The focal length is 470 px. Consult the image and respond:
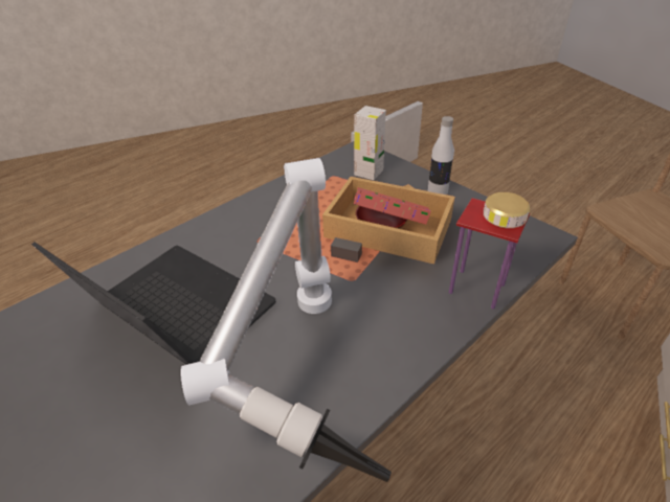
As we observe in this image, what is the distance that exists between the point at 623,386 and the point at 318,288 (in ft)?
5.242

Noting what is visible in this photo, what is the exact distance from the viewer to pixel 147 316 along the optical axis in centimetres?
103.8

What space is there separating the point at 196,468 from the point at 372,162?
96.9 centimetres

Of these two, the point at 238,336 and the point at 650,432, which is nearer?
the point at 238,336

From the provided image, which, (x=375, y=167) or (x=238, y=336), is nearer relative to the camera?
(x=238, y=336)

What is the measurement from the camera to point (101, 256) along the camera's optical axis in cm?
265.5

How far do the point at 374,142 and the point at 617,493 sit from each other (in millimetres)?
1456

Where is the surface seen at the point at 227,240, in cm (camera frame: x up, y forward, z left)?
(3.0, 125.9, 28.9)

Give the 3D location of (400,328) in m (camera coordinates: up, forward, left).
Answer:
(-0.168, 1.008, -0.141)

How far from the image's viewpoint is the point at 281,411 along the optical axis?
67.1 cm

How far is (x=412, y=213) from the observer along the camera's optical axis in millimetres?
1196

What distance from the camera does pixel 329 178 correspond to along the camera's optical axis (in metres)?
1.485

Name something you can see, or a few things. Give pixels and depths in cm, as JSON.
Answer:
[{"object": "bottle", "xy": [442, 159], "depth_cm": 131.0}, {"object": "box", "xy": [392, 205], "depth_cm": 119.1}, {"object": "block", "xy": [345, 250], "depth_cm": 116.2}, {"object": "can", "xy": [506, 209], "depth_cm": 92.2}]

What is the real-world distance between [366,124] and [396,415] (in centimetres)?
83.4

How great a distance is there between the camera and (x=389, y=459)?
1723mm

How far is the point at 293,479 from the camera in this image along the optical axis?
77.1 centimetres

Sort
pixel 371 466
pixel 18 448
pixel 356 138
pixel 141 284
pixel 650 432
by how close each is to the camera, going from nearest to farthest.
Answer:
pixel 371 466 < pixel 18 448 < pixel 141 284 < pixel 356 138 < pixel 650 432

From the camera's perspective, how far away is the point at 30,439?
0.836 metres
